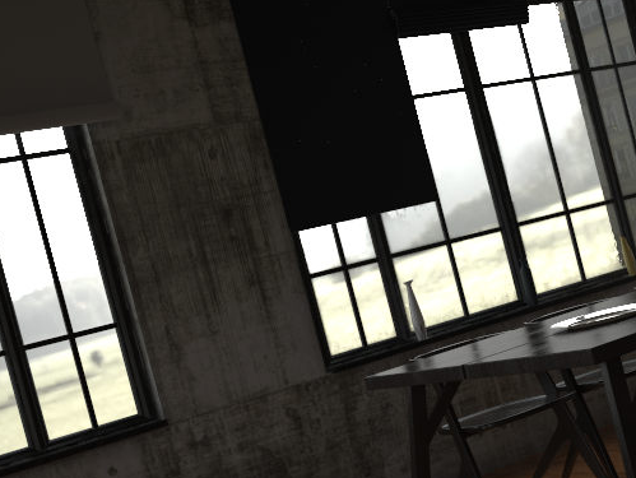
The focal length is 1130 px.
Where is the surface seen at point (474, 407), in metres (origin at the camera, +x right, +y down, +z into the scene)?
(1.07, 1.15, 7.63)

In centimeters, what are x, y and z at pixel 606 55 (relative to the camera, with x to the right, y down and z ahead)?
(228, -145, 905)

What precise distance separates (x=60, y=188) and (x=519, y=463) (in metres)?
3.58

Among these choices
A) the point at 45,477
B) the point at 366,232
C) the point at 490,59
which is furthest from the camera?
the point at 490,59

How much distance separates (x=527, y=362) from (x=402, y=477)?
273 cm

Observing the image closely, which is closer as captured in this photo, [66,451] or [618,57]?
[66,451]

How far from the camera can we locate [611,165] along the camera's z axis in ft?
29.0

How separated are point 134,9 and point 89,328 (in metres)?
1.92

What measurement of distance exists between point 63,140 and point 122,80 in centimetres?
51

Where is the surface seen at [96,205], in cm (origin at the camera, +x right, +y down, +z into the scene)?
(-127, -19, 654)

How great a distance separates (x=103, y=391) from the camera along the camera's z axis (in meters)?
6.40

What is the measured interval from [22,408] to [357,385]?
2.14m

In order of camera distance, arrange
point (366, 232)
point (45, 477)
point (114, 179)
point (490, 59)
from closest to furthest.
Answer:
point (45, 477) < point (114, 179) < point (366, 232) < point (490, 59)

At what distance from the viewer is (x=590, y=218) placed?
8664 millimetres

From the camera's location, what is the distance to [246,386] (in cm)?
676

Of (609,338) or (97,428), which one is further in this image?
(97,428)

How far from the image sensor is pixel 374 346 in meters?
7.40

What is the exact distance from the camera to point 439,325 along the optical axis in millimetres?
7714

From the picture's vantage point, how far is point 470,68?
823cm

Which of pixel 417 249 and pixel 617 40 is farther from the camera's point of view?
pixel 617 40

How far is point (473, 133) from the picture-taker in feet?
26.9

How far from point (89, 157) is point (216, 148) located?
2.58 feet

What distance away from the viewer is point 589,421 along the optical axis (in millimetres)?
6336
